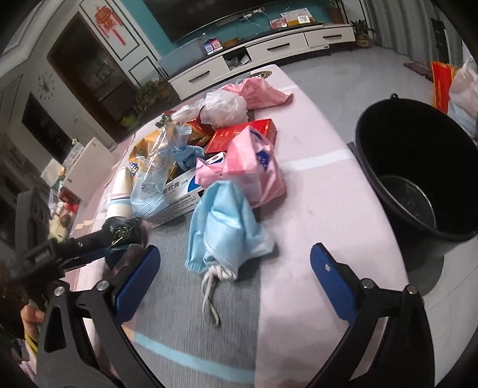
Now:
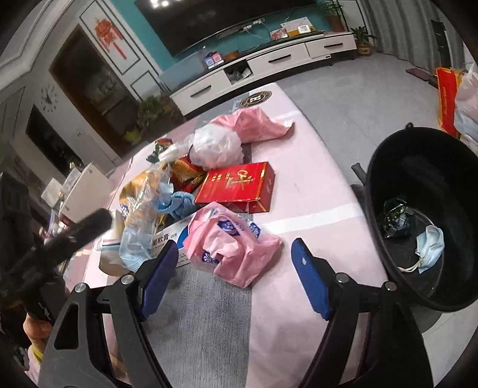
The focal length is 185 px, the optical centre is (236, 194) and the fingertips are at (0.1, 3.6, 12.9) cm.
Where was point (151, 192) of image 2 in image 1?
[167, 140]
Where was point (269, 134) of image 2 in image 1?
[271, 101]
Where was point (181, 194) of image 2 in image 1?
[192, 147]
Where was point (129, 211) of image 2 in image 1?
[138, 168]
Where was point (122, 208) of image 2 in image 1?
[132, 166]
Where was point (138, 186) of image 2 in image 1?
[151, 142]
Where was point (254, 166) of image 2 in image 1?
[259, 123]
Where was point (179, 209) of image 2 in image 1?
[190, 158]
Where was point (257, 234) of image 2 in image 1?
[265, 165]
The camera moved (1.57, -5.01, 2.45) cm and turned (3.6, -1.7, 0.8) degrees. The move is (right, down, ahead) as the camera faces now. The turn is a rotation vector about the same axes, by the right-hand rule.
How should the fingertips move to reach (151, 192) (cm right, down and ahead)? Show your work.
Match in image 1: (167, 140)
Lens distortion: too large to triangulate
Depth ≈ 18.7 cm
Right of the camera ≈ -9.4 cm
Down from the camera ≈ -0.2 cm
Offset = (right, down, depth) - fingertips = (-9.4, -0.2, 18.7) - (0.1, 3.6, 12.9) = (-9.5, -3.8, 5.8) cm
If I closed now, would that point be between the fingertips? no
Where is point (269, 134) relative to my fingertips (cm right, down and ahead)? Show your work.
Match in image 1: (271, 101)
Lens distortion: too large to triangulate
Depth ≈ 25.8 cm
Right of the camera ≈ 4.9 cm
Down from the camera ≈ -8.8 cm
Offset = (right, down, depth) - fingertips = (4.9, -8.8, 25.8) - (0.1, 3.6, 12.9) = (4.8, -12.4, 12.9) cm
If I closed now, would that point be between the fingertips? no
